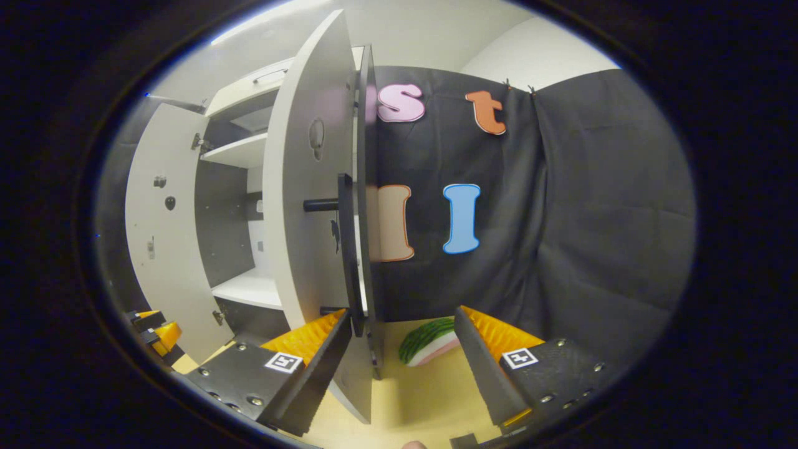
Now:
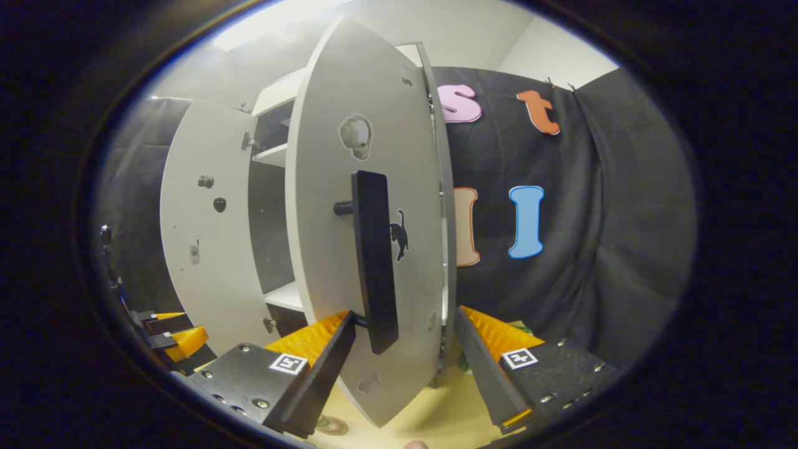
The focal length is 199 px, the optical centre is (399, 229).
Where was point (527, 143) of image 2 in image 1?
[467, 142]
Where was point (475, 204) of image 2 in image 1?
[408, 201]
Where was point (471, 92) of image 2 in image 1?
[418, 92]
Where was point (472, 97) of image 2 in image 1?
[418, 97]
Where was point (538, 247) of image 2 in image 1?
[475, 243]
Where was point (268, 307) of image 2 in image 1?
[216, 300]
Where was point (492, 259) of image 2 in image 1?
[425, 254]
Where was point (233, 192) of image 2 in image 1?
[182, 191]
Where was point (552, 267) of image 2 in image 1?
[489, 262]
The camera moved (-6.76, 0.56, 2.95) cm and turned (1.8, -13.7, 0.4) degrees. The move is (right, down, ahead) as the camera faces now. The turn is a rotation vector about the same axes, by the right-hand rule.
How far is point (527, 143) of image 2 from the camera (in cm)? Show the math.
Match in image 1: (467, 142)
Lens distortion: too large to triangulate
Depth by eye ≈ 55.6 cm
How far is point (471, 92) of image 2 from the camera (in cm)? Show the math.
Match in image 1: (418, 92)
Lens distortion: too large to triangulate
Depth by eye ≈ 55.2 cm
